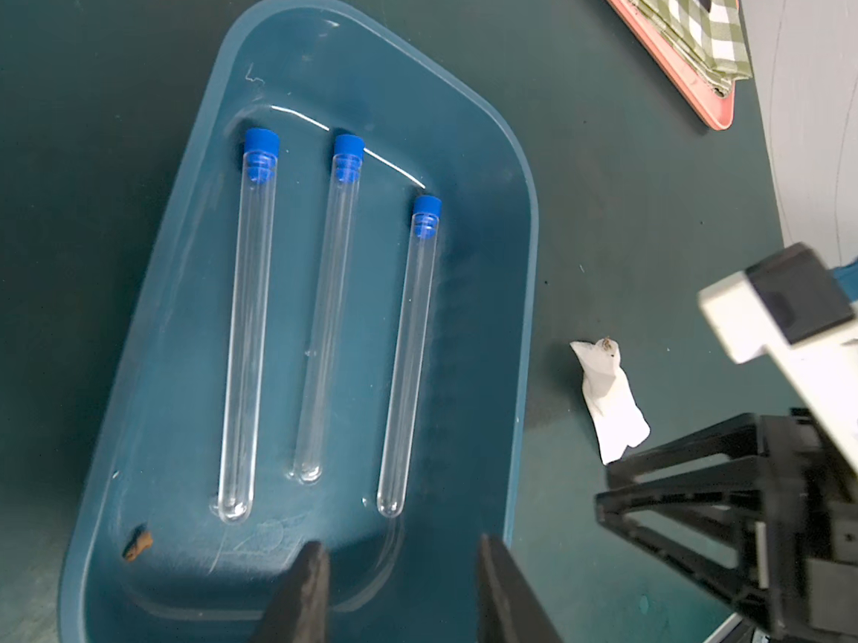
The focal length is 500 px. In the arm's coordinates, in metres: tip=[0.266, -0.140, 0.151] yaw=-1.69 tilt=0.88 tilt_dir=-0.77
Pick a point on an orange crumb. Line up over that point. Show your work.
Orange crumb: at (139, 544)
Spot straight below the gripper: (206, 484)
Gap right in the image: about -0.023 m
Gap up in the image: about -0.018 m
Image right, in the arm's axes = (cos(yaw), sin(yaw)) = (cos(-1.69), sin(-1.69)) = (-0.119, -0.993)
Image up, in the arm's axes = (-sin(yaw), cos(yaw)) = (0.993, -0.119)
Move = gap right * image right + gap up * image up = -0.023 * (-0.119, -0.993) + (-0.018) * (0.993, -0.119) = (-0.015, 0.025) m
Target = tip + move = (0.266, -0.140) + (-0.015, 0.025) = (0.251, -0.115) m
Distance to move = sqrt((-0.015)^2 + 0.025^2) = 0.029 m
Lined up before the move (within 0.02 m)? 0.029 >= 0.02, so no
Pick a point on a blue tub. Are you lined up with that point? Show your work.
Blue tub: at (522, 295)
Spot straight below the gripper: (206, 484)
Gap right in the image: about 0.125 m
Gap up in the image: about 0.076 m
Image right, in the arm's axes = (cos(yaw), sin(yaw)) = (cos(-1.69), sin(-1.69)) = (-0.119, -0.993)
Image up, in the arm's axes = (-sin(yaw), cos(yaw)) = (0.993, -0.119)
Move = gap right * image right + gap up * image up = 0.125 * (-0.119, -0.993) + 0.076 * (0.993, -0.119) = (0.061, -0.133) m
Target = tip + move = (0.266, -0.140) + (0.061, -0.133) = (0.327, -0.273) m
Distance to move = sqrt(0.061^2 + (-0.133)^2) = 0.146 m
Lined up (within 0.02 m)? 0.146 >= 0.02, so no
